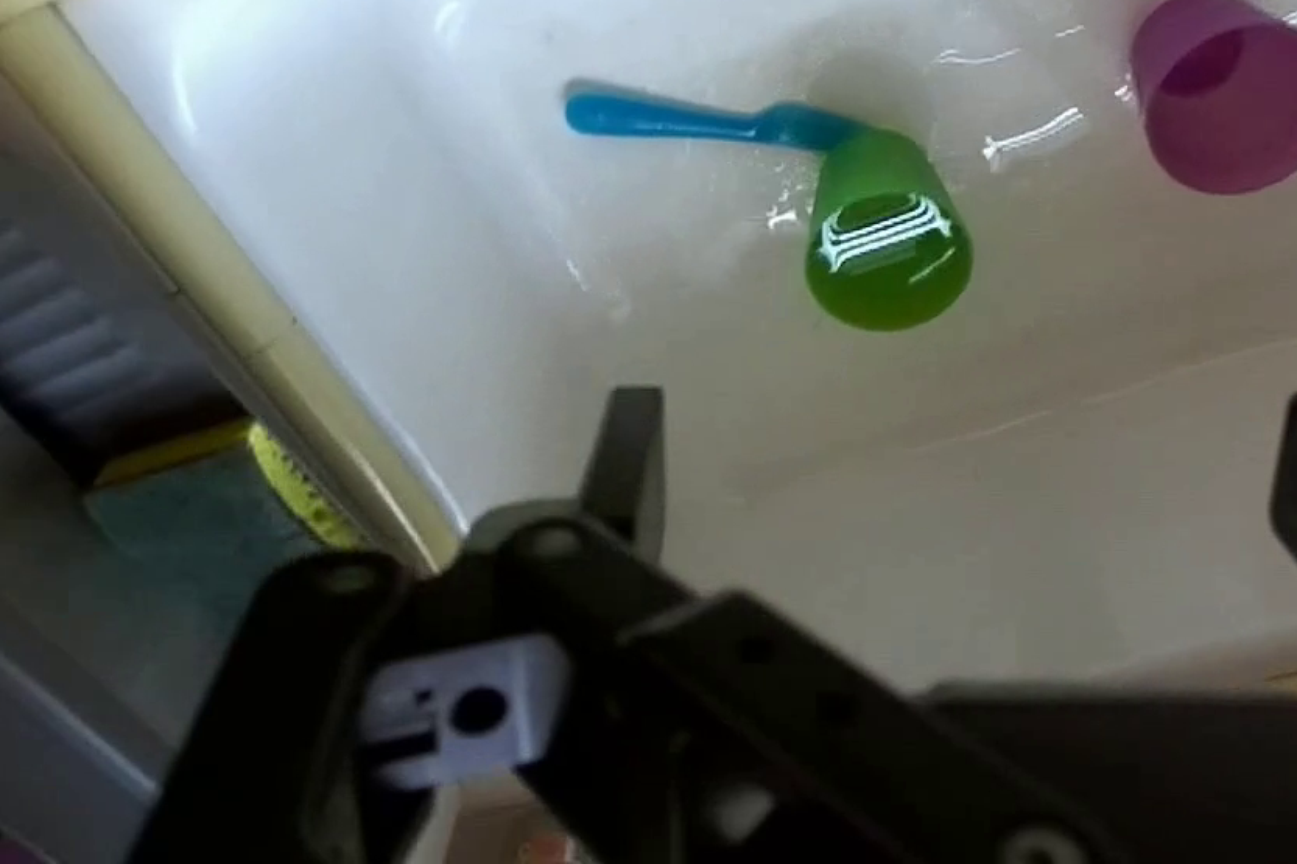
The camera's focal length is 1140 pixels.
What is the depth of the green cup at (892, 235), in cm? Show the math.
True size ~ 9.4 cm
Edge pixels: (881, 331), (904, 138)
Size in pixels = sqrt((904 - 881)**2 + (331 - 138)**2) = 194 px
Distance = focal length * true size / size in pixels = 1140 * 9.4 / 194 = 55.2 cm
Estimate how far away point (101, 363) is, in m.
0.40
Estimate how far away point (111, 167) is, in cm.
41.7
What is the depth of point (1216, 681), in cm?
55.2
